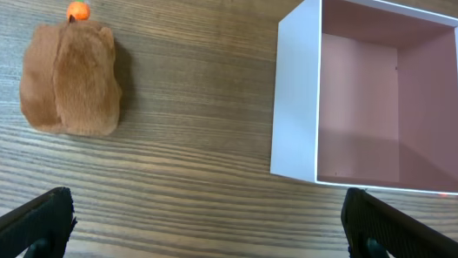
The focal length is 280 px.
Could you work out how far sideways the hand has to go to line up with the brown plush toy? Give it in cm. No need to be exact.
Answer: Should be 11 cm to the left.
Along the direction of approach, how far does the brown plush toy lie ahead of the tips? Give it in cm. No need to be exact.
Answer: The brown plush toy: 13 cm.
